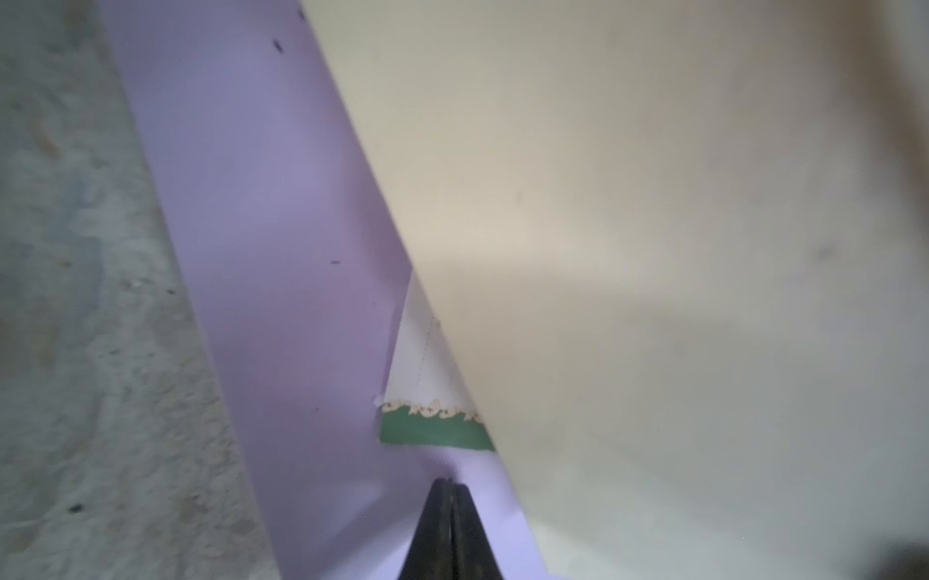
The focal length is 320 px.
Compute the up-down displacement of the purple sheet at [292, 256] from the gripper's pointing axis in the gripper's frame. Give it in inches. Up 2.5 inches.
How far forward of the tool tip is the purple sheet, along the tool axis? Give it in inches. About 0.5 inches.
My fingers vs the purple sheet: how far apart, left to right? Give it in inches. Left 1.4 inches.
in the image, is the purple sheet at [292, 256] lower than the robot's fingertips No.
